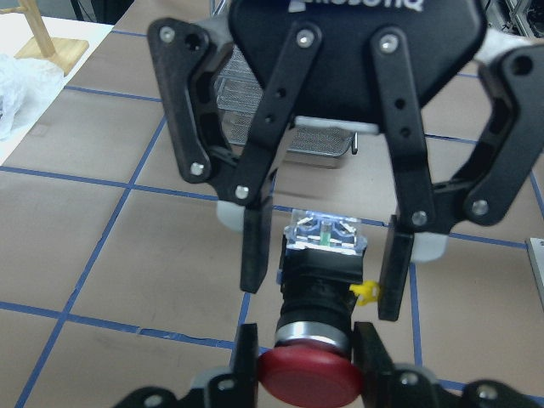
depth from camera for the spot at pixel (341, 192)
(Unit: centimeters) Leave out the unit.
69.2

What is the depth value of the spot at pixel (252, 332) (centimeters)? Leave out the unit.
14.9

I'd like the distance from the camera to the spot at pixel (222, 143). (Unit: centimeters) Leave out the unit.
15.1

From the camera, how far is the spot at pixel (195, 199) (centimeters)? Leave out the unit.
66.8

